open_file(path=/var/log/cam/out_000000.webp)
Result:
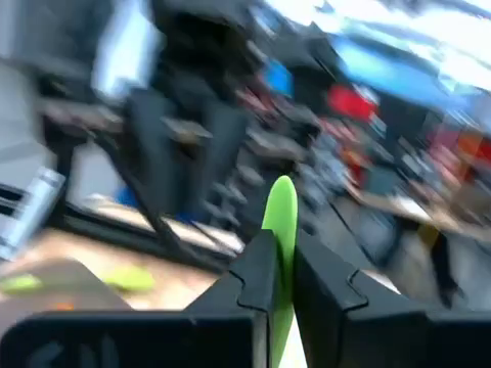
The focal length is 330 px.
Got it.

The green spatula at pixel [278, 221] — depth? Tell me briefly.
Looks like 0.10 m.
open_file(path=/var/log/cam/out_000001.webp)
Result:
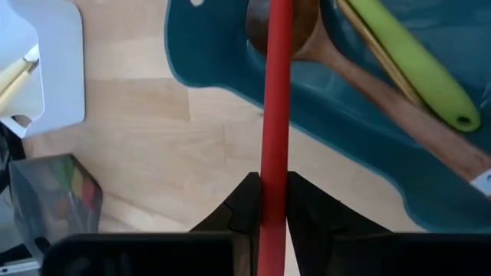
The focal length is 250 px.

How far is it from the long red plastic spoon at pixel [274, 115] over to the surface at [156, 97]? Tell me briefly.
Around 0.24 m.
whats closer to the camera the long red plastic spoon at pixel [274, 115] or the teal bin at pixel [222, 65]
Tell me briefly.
The nearer one is the long red plastic spoon.
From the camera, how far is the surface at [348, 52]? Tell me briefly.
About 0.17 m from the camera.
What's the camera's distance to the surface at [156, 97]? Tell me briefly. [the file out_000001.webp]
I'd estimate 0.31 m.
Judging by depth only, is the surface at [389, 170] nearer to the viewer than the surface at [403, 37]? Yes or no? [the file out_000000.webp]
Yes
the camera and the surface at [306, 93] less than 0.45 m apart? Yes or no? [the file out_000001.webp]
Yes
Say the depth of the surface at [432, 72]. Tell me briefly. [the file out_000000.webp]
I'd estimate 3.70 m.
